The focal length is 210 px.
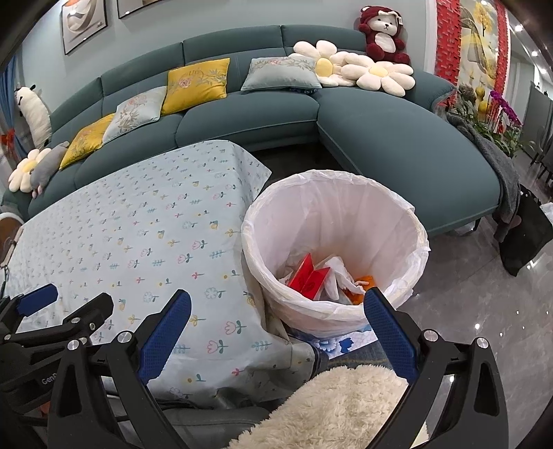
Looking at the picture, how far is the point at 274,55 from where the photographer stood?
3.624ft

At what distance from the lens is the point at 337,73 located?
44.22 inches

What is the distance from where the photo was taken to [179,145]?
0.864 m

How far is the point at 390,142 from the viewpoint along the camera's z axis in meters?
0.560

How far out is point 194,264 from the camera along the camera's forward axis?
27.7 centimetres

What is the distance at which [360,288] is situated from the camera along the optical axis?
34.3 centimetres

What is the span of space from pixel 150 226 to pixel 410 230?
0.425 metres

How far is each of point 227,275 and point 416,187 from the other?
49.0cm

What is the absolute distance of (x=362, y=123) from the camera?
0.661 m

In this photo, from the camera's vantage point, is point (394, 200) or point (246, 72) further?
point (246, 72)

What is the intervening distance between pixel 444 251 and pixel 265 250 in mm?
865

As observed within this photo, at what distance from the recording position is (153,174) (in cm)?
45.8

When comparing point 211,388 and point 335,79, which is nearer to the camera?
point 211,388

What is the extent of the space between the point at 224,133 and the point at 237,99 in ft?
0.754

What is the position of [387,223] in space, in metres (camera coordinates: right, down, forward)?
(0.185, -0.015, 0.329)

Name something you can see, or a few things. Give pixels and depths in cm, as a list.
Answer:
- red carton (309, 276): 39.0 cm
- white bag (331, 213): 40.1 cm
- orange scrap (362, 281): 38.0 cm
- cream fluffy rug (331, 407): 10.9 cm

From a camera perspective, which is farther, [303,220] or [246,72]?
[246,72]

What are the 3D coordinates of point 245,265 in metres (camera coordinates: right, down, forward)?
(-0.041, 0.041, 0.271)
